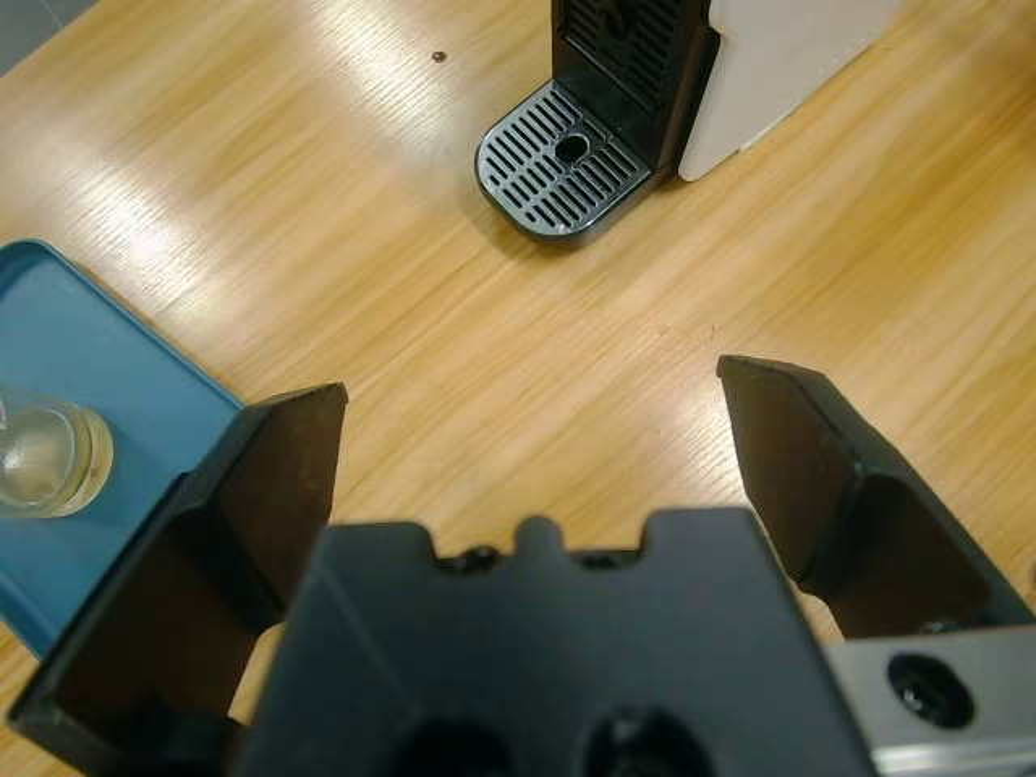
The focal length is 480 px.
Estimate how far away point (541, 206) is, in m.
0.260
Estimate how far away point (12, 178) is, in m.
0.315
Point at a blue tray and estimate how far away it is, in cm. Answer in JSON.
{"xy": [73, 347], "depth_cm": 28.5}
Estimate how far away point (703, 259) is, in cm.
27.7
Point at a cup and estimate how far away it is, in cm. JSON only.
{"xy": [55, 444], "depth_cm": 23.4}
